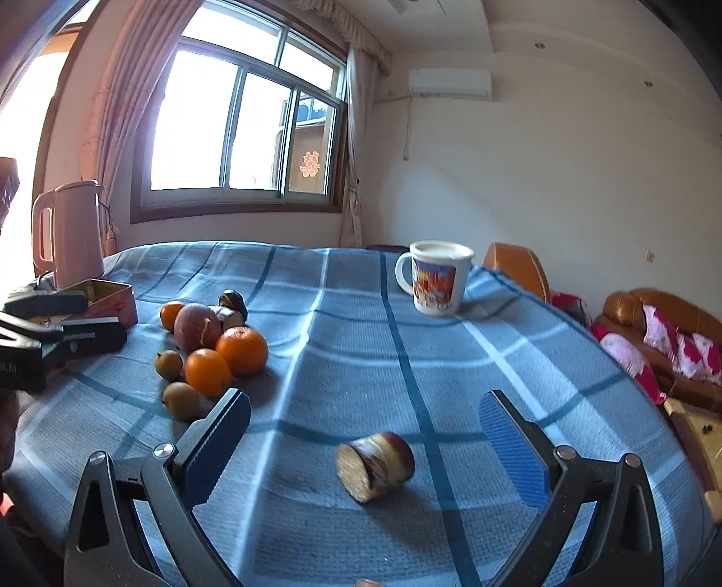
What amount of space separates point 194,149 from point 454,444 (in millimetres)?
1707

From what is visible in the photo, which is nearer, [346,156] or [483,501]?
[483,501]

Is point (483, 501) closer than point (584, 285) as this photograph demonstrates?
Yes

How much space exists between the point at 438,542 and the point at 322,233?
2324 millimetres

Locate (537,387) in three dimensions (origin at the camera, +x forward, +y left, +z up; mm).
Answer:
(209, -158, -69)

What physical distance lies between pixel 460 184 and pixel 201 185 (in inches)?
79.21

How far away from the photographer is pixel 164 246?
477mm

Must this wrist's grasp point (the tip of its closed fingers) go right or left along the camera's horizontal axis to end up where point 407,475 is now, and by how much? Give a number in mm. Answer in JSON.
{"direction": "right", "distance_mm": 22}

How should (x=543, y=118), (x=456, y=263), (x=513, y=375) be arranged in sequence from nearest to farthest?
(x=513, y=375), (x=456, y=263), (x=543, y=118)

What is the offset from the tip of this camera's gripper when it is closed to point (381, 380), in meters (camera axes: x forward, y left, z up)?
(0.110, -0.015, -0.025)

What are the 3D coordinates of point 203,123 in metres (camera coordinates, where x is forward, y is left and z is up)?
(1.101, 0.910, 1.063)

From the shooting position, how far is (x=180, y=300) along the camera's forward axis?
33.9cm

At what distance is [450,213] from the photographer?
226.6cm

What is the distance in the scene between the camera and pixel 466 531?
104mm

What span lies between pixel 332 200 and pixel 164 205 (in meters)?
1.519

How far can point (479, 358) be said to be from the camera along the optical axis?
0.916ft

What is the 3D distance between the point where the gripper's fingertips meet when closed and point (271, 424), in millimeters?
79

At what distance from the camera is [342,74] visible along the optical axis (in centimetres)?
188.0

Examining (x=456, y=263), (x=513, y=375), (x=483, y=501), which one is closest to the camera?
(x=483, y=501)

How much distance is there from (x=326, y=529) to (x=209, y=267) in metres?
0.479

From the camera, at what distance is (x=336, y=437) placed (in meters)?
0.170

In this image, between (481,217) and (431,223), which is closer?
(481,217)

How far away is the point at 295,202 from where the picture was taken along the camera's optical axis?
190.8cm

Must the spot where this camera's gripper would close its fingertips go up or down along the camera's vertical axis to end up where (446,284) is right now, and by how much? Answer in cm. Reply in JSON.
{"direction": "up", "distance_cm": 7.4}

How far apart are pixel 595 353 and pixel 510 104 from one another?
2.614 meters

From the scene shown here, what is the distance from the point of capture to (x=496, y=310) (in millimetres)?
363

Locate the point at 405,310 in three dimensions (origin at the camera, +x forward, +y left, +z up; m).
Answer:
(0.412, -0.062, 0.001)
